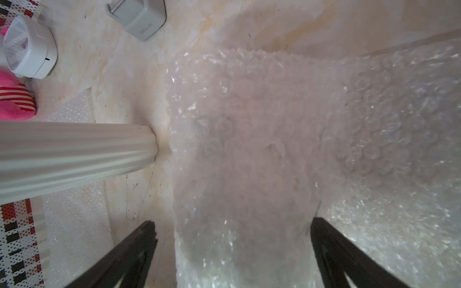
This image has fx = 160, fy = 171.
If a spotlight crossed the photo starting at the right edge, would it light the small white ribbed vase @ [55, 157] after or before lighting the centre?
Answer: after
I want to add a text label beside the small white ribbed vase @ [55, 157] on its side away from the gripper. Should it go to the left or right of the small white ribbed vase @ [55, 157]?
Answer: left
